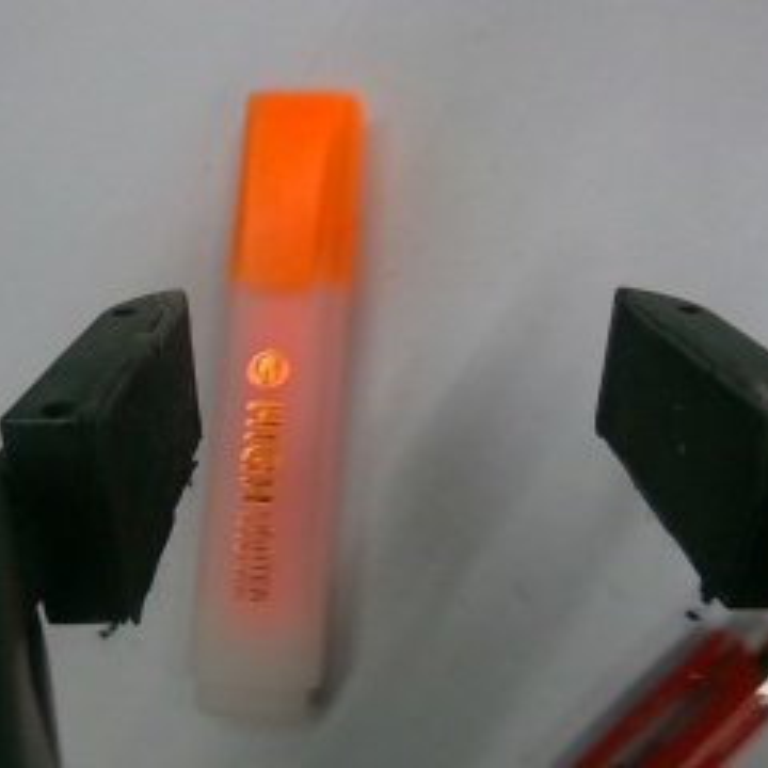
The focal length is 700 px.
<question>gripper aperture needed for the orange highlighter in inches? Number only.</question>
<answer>0.9</answer>
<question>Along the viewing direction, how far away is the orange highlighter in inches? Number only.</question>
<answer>5.1</answer>
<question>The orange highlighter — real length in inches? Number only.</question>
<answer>4.7</answer>
